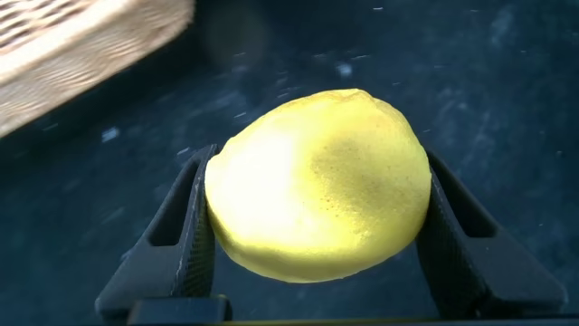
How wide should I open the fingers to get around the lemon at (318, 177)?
The width across the lemon at (318, 177) works out to 69 mm.
